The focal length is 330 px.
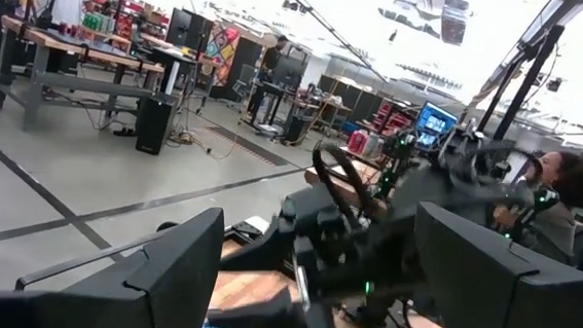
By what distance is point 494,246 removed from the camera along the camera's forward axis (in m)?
0.07

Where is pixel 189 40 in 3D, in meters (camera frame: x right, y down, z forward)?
(-1.288, -1.557, 4.163)

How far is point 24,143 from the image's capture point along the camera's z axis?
8.750 feet

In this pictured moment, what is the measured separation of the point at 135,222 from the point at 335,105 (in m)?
3.94

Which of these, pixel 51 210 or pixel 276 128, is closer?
pixel 51 210

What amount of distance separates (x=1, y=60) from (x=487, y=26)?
17.984ft

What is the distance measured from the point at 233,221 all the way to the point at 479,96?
154.38 inches

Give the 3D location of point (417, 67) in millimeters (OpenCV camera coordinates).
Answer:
(1882, -1440, 5012)

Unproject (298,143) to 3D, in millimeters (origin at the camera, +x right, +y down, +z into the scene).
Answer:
(120, -356, 5827)

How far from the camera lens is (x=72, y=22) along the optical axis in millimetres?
2939

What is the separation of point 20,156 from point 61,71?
105.7cm

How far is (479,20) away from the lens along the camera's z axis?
4291mm

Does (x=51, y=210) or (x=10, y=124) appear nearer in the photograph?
(x=51, y=210)

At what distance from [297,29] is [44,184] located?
438.4 centimetres

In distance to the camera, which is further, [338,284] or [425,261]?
[338,284]

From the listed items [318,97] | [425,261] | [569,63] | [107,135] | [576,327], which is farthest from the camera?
[318,97]

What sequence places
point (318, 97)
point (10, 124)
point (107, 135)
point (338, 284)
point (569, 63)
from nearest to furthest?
point (338, 284) < point (10, 124) < point (107, 135) < point (569, 63) < point (318, 97)

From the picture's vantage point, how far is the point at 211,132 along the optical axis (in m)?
5.17

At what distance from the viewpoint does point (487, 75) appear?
468.1 centimetres

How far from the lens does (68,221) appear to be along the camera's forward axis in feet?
6.53

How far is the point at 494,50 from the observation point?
15.079ft

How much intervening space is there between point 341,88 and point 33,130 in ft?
13.55

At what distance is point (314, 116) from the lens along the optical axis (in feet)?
18.50
